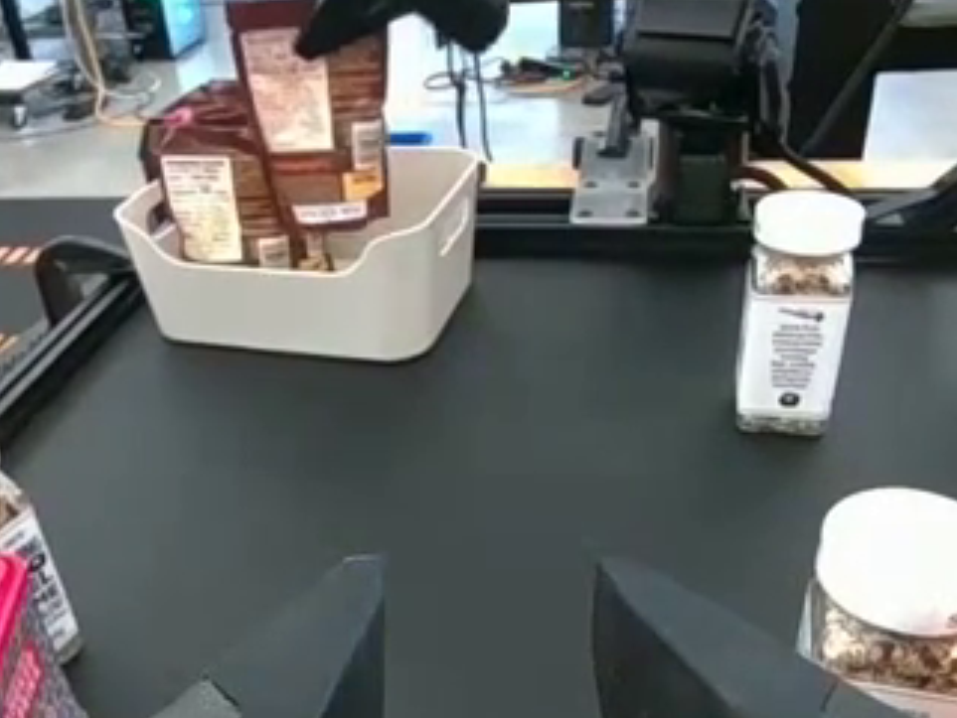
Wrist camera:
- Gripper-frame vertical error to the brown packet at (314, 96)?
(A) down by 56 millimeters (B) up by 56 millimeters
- (B)
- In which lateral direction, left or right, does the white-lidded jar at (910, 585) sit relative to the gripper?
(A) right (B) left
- (A)
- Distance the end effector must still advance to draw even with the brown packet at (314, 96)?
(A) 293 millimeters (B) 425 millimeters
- (B)
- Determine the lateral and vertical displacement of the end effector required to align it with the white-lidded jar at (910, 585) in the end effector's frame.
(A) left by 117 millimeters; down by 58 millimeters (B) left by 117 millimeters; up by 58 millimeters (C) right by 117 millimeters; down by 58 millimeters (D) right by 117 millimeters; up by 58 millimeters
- (C)
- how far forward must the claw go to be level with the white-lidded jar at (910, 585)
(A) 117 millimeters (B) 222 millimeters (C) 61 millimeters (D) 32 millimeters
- (A)
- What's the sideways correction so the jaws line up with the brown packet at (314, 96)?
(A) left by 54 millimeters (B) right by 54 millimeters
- (A)
